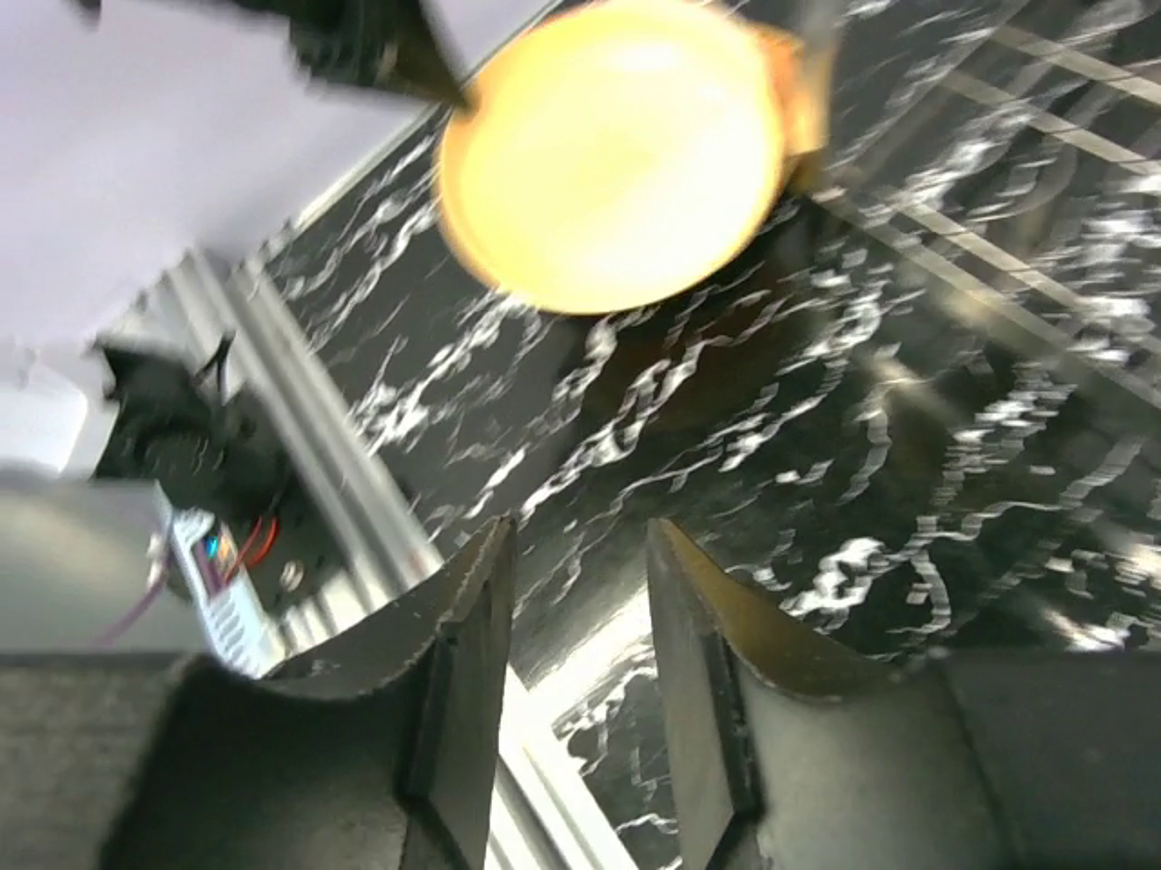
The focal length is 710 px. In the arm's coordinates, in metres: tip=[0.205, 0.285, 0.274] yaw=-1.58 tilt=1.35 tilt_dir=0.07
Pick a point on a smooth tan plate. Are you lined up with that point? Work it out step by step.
Smooth tan plate: pixel (610, 173)
Where the gripper would land if lowered straight down: (760, 690)
Error right in the image ≈ -0.047 m
Error up in the image ≈ 0.305 m
Image right, in the arm's axes = (cos(yaw), sin(yaw)) = (cos(-1.58), sin(-1.58)) = (-0.009, -1.000)
Image up, in the arm's axes = (-sin(yaw), cos(yaw)) = (1.000, -0.009)
Move = error right * image right + error up * image up = -0.047 * (-0.009, -1.000) + 0.305 * (1.000, -0.009) = (0.305, 0.044) m
New position = tip + move = (0.205, 0.285) + (0.305, 0.044) = (0.510, 0.329) m
Length of the move = sqrt(0.305^2 + 0.044^2) = 0.308 m
Lined up (within 0.02 m)? 0.308 >= 0.02, so no
